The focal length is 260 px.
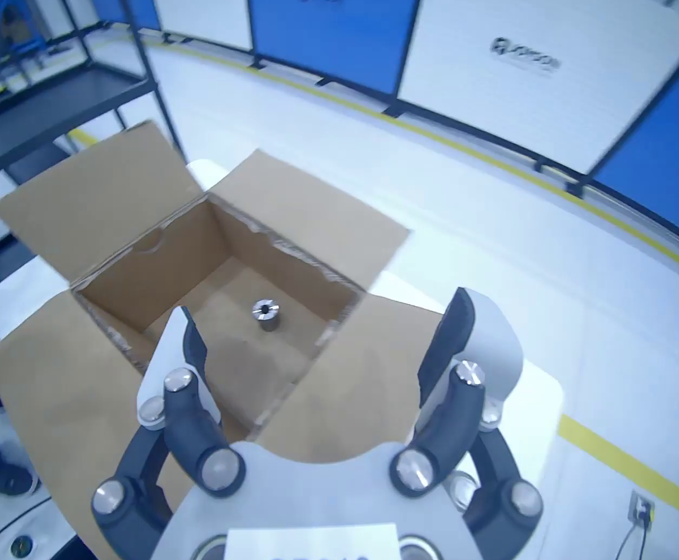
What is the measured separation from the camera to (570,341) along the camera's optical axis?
46.98 inches

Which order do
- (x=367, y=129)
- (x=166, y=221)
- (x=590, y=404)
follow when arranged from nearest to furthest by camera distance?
(x=166, y=221)
(x=590, y=404)
(x=367, y=129)

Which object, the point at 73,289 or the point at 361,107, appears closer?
the point at 73,289

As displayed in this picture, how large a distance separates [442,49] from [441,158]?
73.9 centimetres

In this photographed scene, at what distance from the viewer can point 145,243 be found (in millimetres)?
363

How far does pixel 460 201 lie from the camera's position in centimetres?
160.5

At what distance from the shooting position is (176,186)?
37.8 centimetres

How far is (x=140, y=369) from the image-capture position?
26.4 centimetres

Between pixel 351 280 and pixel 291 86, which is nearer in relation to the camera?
pixel 351 280

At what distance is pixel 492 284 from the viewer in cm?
130.7

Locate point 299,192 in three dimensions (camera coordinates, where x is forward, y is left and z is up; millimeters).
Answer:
(394, 63, 128)

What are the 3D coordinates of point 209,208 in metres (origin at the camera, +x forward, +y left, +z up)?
(0.423, 0.217, 0.115)

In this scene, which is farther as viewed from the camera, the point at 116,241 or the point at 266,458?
the point at 116,241

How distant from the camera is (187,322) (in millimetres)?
98

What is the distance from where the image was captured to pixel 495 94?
172.1 centimetres

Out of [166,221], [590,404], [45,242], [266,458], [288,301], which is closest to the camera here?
[266,458]

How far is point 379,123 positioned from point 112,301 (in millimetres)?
2187

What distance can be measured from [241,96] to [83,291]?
240.9 centimetres

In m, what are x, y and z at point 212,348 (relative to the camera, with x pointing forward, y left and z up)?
(0.423, 0.211, -0.116)

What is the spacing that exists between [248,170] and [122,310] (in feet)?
0.957

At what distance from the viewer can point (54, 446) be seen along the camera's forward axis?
0.203 metres

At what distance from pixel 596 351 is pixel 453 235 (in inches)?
33.19

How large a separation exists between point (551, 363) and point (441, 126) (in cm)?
185.3
